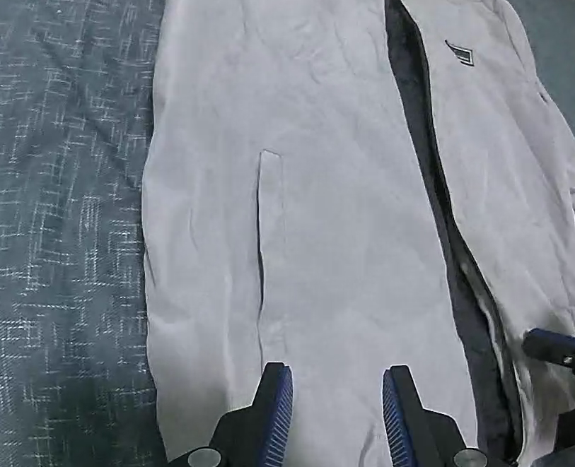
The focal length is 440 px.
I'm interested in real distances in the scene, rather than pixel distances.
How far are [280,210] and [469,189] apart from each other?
21.1cm

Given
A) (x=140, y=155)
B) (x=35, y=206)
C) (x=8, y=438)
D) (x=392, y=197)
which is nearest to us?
(x=8, y=438)

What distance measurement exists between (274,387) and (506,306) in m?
0.30

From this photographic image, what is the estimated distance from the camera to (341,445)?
0.22m

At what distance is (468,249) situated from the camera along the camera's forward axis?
342 millimetres

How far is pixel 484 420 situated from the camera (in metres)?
0.29

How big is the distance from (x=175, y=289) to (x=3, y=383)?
0.10 metres

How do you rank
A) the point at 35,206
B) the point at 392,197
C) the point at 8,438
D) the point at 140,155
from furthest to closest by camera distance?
the point at 392,197
the point at 140,155
the point at 35,206
the point at 8,438

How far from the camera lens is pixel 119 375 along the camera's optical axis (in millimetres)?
191

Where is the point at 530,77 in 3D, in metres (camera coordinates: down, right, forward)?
(-0.232, 0.341, 0.523)

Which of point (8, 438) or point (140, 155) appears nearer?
point (8, 438)

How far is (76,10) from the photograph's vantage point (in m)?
0.24

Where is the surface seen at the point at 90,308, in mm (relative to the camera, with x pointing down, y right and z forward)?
(35, -98, 197)

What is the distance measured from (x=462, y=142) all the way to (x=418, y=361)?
0.24 m

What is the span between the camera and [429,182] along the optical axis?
356 millimetres

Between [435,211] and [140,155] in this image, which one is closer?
[140,155]

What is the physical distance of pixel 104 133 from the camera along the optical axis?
235 mm

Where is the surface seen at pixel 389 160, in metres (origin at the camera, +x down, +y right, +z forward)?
(-0.059, 0.080, 0.336)

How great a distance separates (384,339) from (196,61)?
21.3cm

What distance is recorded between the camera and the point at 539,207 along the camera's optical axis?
439mm

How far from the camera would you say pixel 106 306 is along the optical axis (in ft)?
0.66

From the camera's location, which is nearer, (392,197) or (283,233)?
(283,233)

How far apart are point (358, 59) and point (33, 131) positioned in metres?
0.27
